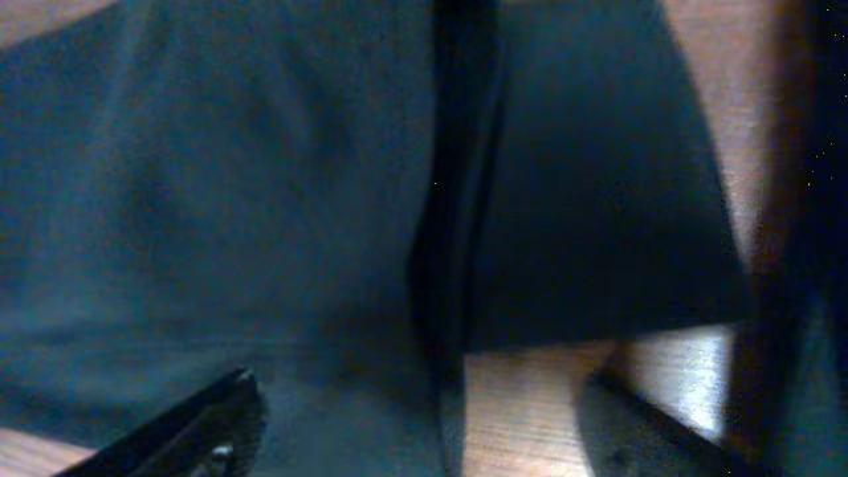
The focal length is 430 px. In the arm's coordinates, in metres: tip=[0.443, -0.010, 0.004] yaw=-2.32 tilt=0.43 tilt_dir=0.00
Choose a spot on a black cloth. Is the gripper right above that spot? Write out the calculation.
Black cloth: pixel (339, 192)
Spot straight below the gripper: (433, 374)
Error right in the picture ≈ -0.024 m
Error up in the picture ≈ 0.043 m
Picture right, in the arm's axes = (cos(yaw), sin(yaw)) = (cos(-2.32), sin(-2.32)) = (-0.681, -0.732)
Picture up, in the arm's axes = (-sin(yaw), cos(yaw)) = (0.732, -0.681)
Move = error right · picture right + error up · picture up = -0.024 · (-0.681, -0.732) + 0.043 · (0.732, -0.681) = (0.048, -0.012) m
Target = tip + move = (0.443, -0.010) + (0.048, -0.012) = (0.491, -0.022) m
Distance to move = √(0.048² + (-0.012)²) = 0.049 m
Lined up (within 0.02 m)? 0.049 ≥ 0.02, so no
